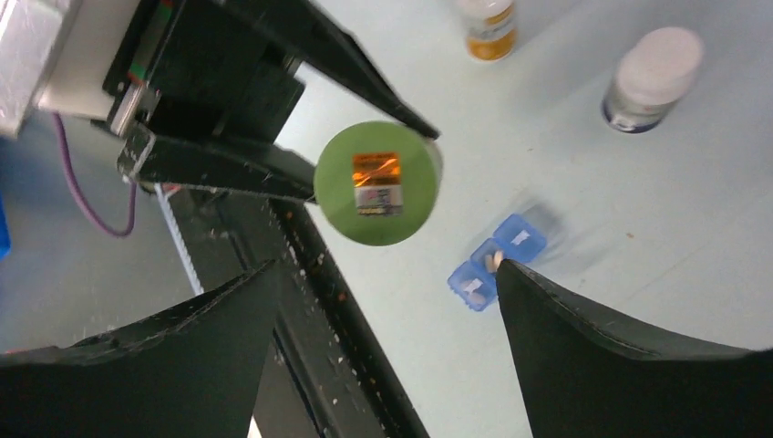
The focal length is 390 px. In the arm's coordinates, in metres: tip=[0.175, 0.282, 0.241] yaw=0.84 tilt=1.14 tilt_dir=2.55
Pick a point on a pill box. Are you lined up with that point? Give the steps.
Pill box: pixel (473, 287)
Where the gripper would land, going straight down: (458, 293)
Gap right in the image ≈ 0.013 m
Gap up in the image ≈ 0.005 m
Image right, in the arm's axes = (cos(yaw), sin(yaw)) = (cos(0.84), sin(0.84)) = (0.667, 0.745)
Image up, in the arm's axes = (-sin(yaw), cos(yaw)) = (-0.745, 0.667)
Move = gap right × image right + gap up × image up = 0.013 × (0.667, 0.745) + 0.005 × (-0.745, 0.667) = (0.005, 0.013) m
Target = tip + move = (0.175, 0.282) + (0.005, 0.013) = (0.180, 0.295) m
Length of the move = √(0.005² + 0.013²) = 0.014 m
Lined up (within 0.02 m)? 0.014 < 0.02, so yes
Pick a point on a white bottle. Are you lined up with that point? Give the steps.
White bottle: pixel (653, 81)
Where the gripper would land, going straight down: (458, 293)
Gap right in the image ≈ 0.149 m
Gap up in the image ≈ 0.140 m
Image right, in the arm's axes = (cos(yaw), sin(yaw)) = (cos(0.84), sin(0.84)) = (0.667, 0.745)
Image up, in the arm's axes = (-sin(yaw), cos(yaw)) = (-0.745, 0.667)
Move = gap right × image right + gap up × image up = 0.149 × (0.667, 0.745) + 0.140 × (-0.745, 0.667) = (-0.005, 0.204) m
Target = tip + move = (0.175, 0.282) + (-0.005, 0.204) = (0.170, 0.486) m
Length of the move = √((-0.005)² + 0.204²) = 0.204 m
Lined up (within 0.02 m)? 0.204 ≥ 0.02, so no
